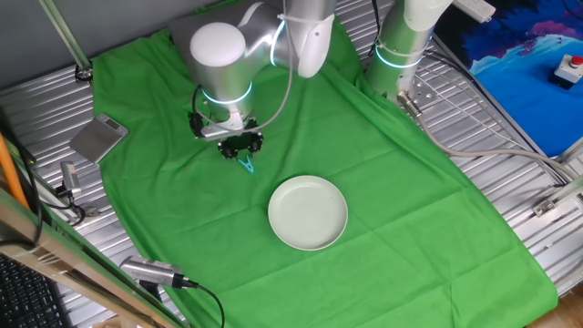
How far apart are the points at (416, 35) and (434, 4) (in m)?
0.09
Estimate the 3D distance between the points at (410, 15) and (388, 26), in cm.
8.5
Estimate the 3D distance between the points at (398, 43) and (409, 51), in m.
0.04
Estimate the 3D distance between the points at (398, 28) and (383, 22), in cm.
6.0
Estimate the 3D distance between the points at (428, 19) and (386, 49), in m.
0.14
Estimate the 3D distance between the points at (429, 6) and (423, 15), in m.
0.02
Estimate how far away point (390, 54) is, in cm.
105.7
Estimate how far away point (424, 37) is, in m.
1.00
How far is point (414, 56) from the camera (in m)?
1.06
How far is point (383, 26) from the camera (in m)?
1.03
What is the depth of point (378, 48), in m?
1.08
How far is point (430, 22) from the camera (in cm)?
95.9
